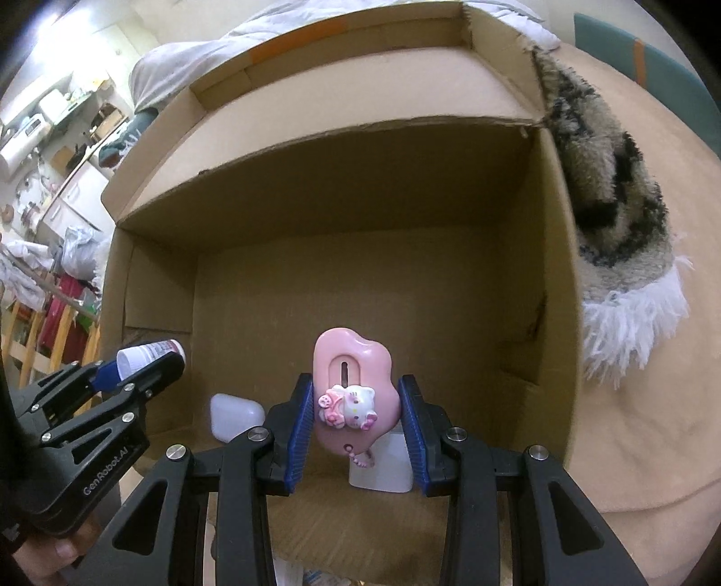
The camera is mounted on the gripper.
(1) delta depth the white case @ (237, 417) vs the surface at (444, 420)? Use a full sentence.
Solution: Taking the surface at (444, 420) as the reference, the white case @ (237, 417) is farther away by 109 mm.
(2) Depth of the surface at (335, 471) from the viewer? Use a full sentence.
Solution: The distance from the camera to the surface at (335, 471) comes out to 174 mm.
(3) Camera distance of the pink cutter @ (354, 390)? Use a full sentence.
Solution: The depth of the pink cutter @ (354, 390) is 104 mm.
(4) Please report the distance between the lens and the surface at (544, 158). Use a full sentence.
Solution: The surface at (544, 158) appears at a camera distance of 72 mm.
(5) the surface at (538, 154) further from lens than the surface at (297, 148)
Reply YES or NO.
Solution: NO
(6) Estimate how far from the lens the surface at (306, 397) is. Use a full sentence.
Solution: As far as I can tell, the surface at (306, 397) is 101 mm from the camera.
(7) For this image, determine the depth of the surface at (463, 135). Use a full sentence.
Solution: The camera is separated from the surface at (463, 135) by 85 mm.
